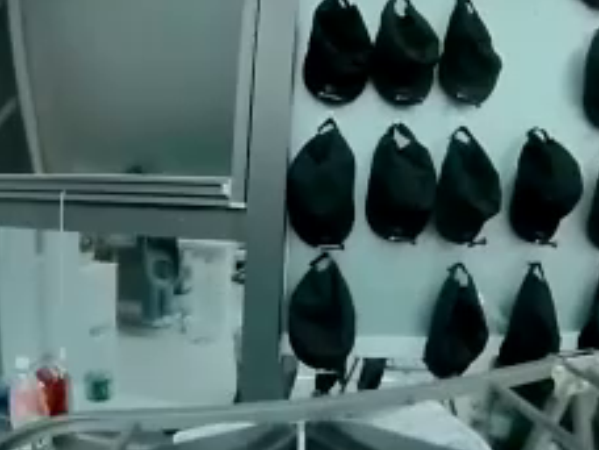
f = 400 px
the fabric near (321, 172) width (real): 5.1 inches
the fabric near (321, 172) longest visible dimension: 10.1 inches
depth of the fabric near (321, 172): 30.4 inches
